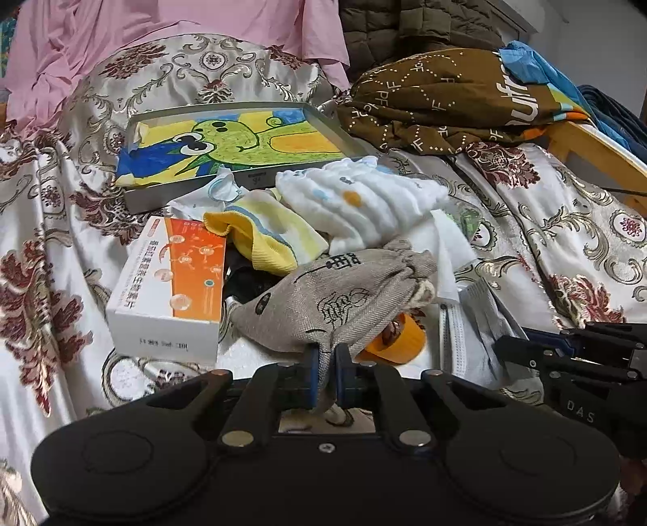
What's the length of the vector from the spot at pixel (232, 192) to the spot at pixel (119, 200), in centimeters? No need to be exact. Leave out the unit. 16
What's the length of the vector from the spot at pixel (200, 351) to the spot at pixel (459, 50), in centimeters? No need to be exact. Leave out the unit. 72
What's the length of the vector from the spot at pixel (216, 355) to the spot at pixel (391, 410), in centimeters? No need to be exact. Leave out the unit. 14
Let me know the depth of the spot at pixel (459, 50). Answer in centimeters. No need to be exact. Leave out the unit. 47
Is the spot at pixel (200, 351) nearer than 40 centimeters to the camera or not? yes
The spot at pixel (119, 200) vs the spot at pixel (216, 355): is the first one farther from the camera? yes
